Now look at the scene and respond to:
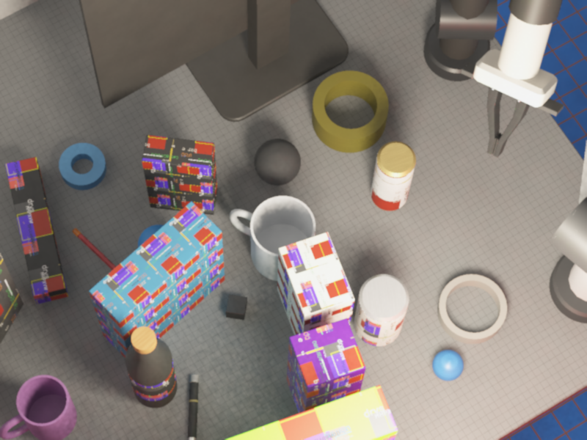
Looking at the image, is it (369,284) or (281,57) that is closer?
(369,284)

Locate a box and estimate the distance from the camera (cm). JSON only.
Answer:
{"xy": [161, 279], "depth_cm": 194.8}

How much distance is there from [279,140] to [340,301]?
1.007 feet

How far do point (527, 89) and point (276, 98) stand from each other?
1.894 feet

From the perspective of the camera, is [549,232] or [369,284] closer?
[369,284]

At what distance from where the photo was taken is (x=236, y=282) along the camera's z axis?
2.156 meters

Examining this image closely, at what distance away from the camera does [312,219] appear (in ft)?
6.832

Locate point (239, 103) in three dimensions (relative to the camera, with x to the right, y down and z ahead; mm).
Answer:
(-79, -170, 2244)

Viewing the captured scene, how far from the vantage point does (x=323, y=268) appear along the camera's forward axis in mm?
1986

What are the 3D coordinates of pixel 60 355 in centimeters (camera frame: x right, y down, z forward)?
(-32.0, 18.6, 211.3)

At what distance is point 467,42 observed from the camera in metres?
2.202

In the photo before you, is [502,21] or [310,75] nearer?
[310,75]

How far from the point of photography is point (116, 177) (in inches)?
86.98

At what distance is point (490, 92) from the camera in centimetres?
180.0

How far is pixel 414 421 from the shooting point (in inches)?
82.31

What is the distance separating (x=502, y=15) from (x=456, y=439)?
143.5 centimetres

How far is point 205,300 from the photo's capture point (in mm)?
2146

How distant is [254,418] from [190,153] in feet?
1.214
